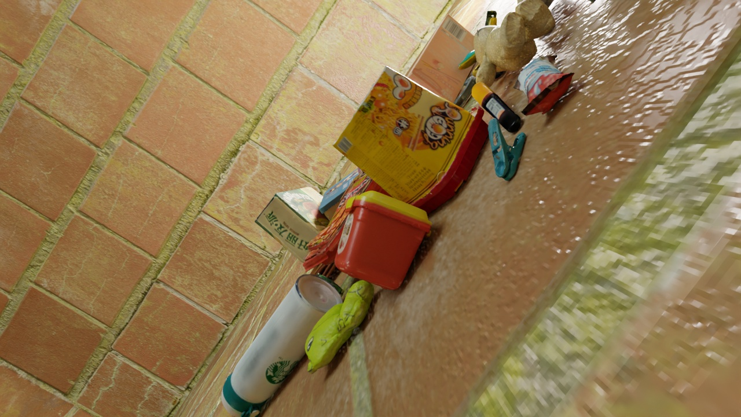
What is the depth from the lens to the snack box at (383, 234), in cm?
50.8
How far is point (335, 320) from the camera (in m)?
0.53
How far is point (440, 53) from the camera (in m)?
0.86
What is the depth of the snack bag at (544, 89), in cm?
43.2
